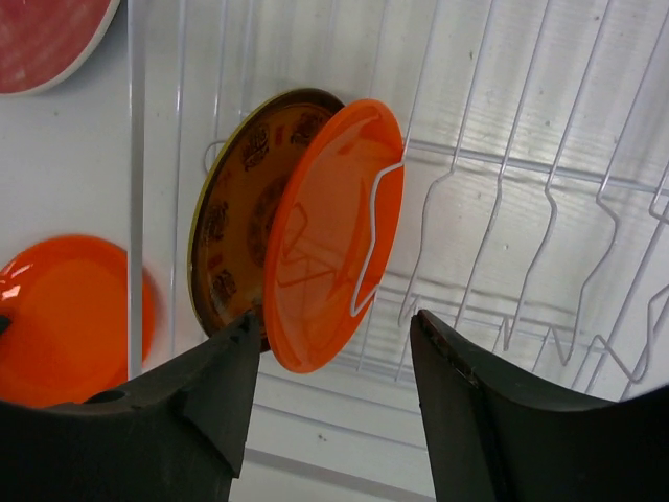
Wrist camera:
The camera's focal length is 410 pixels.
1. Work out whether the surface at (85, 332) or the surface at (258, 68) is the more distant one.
The surface at (85, 332)
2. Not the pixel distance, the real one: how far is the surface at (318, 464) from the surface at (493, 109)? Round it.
33 cm
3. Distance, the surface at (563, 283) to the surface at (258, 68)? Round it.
26 cm
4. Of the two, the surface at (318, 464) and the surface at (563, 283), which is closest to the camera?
The surface at (563, 283)
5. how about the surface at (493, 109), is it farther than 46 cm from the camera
Nope
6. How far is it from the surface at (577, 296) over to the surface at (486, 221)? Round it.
9 cm
